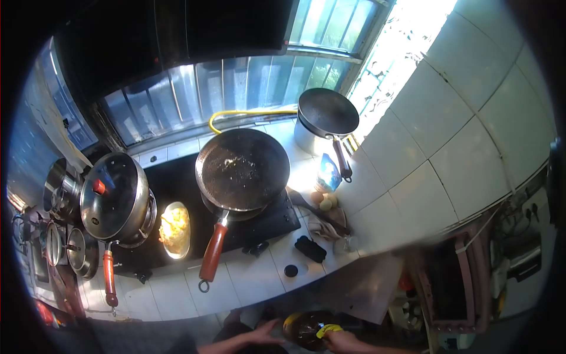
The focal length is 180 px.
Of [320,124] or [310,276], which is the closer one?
[310,276]

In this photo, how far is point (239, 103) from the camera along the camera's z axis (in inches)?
28.09

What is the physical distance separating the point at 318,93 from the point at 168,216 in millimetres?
710

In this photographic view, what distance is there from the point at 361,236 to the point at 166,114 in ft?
2.897

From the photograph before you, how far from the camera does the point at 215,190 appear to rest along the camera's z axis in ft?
1.691

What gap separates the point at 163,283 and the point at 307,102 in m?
0.860

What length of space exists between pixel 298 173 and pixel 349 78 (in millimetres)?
540

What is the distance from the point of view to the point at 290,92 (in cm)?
80.2

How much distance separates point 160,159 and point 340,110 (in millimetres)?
774

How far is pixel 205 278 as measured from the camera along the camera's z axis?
31.0 cm

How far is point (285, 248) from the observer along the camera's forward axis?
0.570 m

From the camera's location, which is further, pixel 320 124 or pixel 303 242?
pixel 320 124

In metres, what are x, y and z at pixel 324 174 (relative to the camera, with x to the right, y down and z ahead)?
(0.131, -0.026, 0.609)

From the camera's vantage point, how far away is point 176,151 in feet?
2.172

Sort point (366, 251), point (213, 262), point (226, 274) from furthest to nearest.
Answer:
point (366, 251), point (226, 274), point (213, 262)

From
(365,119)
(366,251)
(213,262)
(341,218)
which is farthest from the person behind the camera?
(365,119)

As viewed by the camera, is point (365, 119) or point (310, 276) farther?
point (365, 119)

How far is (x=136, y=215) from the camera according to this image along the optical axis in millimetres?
357

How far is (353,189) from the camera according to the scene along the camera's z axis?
0.555m

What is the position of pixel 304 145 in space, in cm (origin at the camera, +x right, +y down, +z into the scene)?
(7.9, -15.9, 78.1)

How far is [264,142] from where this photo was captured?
0.606 metres

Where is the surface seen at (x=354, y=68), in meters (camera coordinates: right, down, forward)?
(0.324, -0.535, 0.690)

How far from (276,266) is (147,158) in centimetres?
68.6
